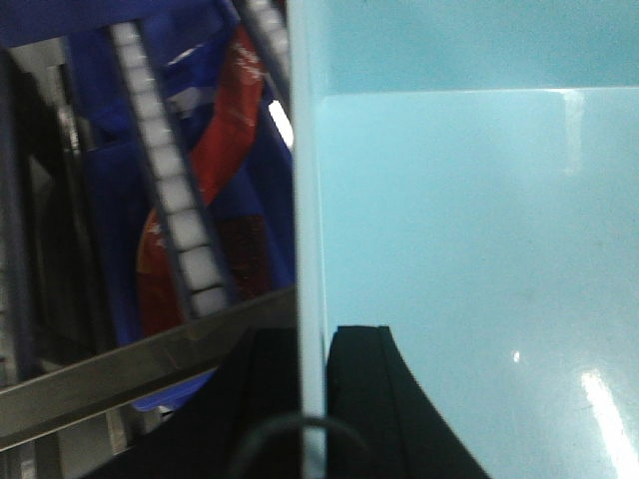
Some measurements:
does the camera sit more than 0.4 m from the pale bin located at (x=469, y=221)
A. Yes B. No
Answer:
B
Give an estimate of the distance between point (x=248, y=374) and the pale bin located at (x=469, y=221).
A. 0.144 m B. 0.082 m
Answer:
A
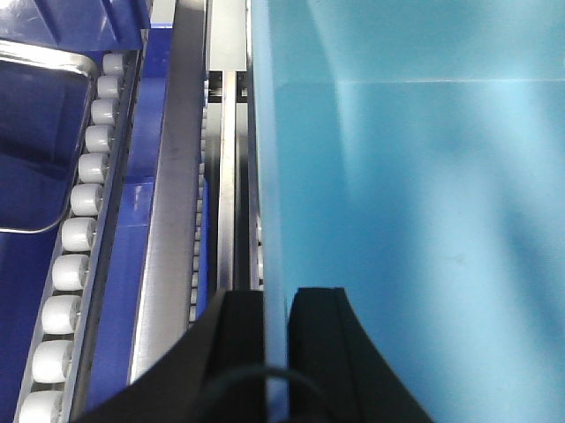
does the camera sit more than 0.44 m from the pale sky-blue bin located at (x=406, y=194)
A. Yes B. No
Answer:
B
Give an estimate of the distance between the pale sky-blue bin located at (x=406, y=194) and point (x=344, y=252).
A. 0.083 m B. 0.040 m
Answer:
B
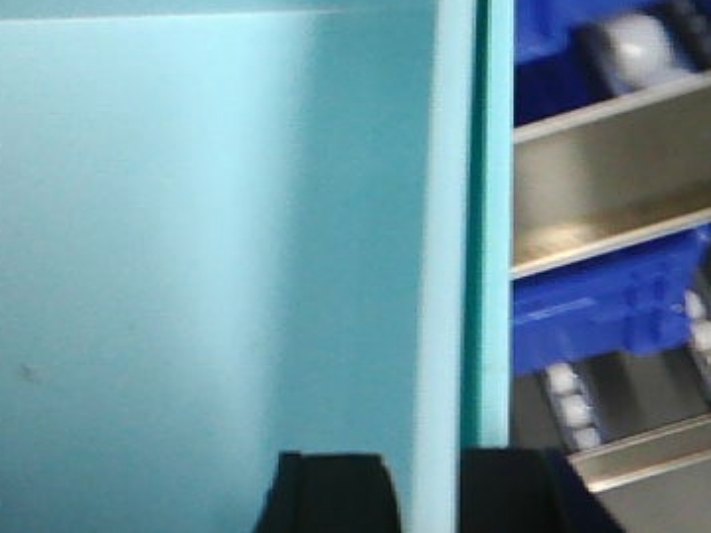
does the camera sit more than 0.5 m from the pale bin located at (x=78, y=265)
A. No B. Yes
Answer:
A
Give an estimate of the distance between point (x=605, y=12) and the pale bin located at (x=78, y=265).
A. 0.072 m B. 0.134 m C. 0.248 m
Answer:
C
